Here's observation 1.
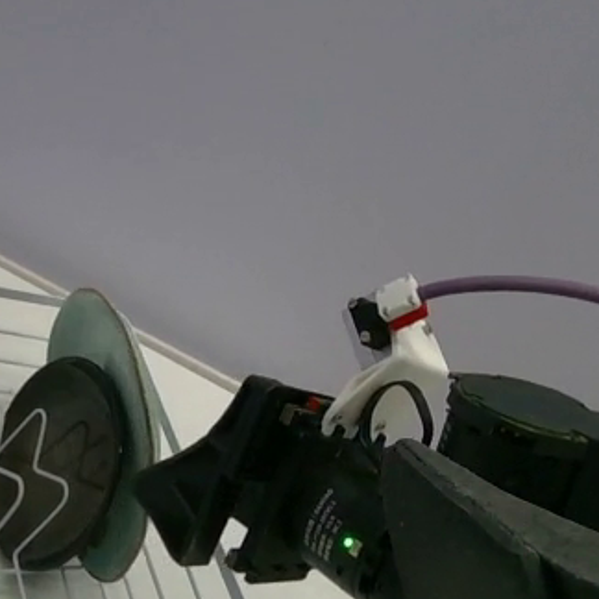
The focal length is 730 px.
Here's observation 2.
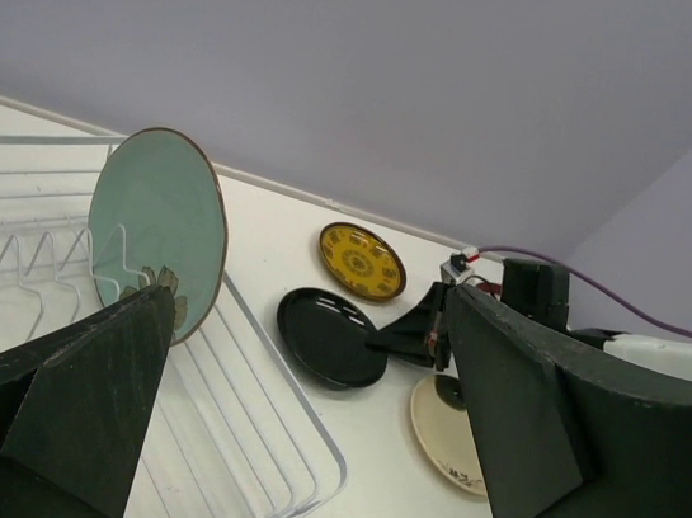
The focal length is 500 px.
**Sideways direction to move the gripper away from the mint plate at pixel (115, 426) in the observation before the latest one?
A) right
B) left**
A)

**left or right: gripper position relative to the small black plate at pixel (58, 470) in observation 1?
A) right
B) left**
A)

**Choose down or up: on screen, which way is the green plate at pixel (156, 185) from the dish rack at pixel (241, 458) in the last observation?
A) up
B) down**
A)

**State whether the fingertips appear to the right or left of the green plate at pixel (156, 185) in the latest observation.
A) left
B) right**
B)

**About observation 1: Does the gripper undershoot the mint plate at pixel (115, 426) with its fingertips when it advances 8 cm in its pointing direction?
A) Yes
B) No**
A)

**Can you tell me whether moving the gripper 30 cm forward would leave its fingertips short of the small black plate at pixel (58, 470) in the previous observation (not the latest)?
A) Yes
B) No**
B)

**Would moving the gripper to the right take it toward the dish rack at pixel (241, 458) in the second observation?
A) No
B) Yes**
A)

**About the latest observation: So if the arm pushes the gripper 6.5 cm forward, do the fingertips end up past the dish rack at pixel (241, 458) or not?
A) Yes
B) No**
A)

